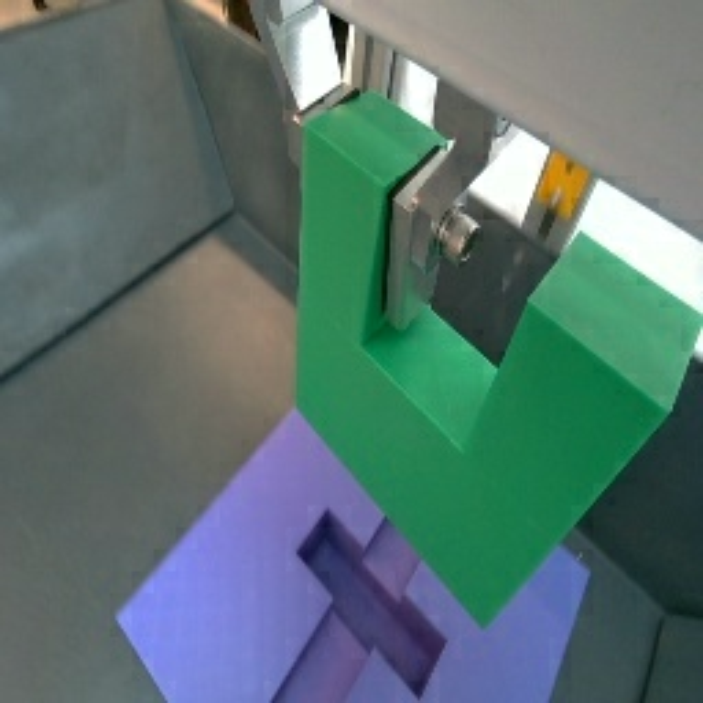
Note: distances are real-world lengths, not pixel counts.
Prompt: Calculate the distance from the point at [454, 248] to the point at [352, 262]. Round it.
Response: Roughly 3cm in a straight line.

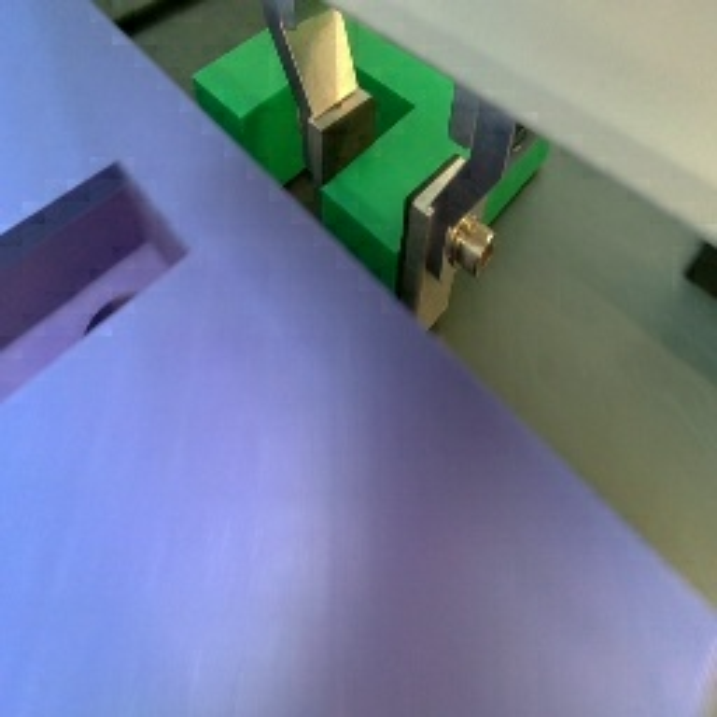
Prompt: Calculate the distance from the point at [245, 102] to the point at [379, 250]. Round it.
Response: Roughly 7cm in a straight line.

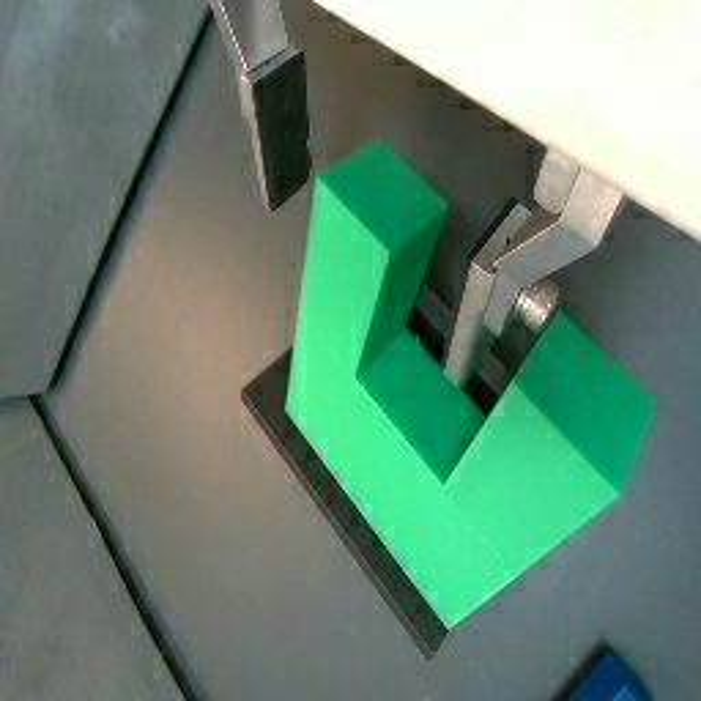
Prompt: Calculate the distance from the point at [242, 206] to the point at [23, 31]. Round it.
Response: Roughly 14cm in a straight line.

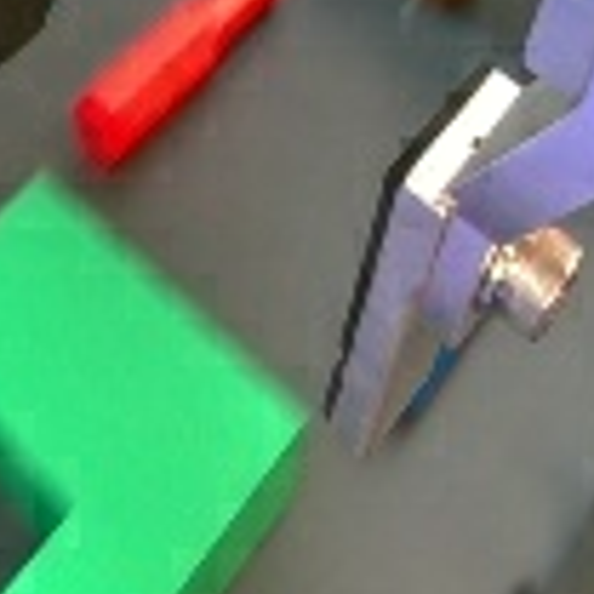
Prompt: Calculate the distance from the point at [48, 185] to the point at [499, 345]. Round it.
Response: Roughly 14cm in a straight line.

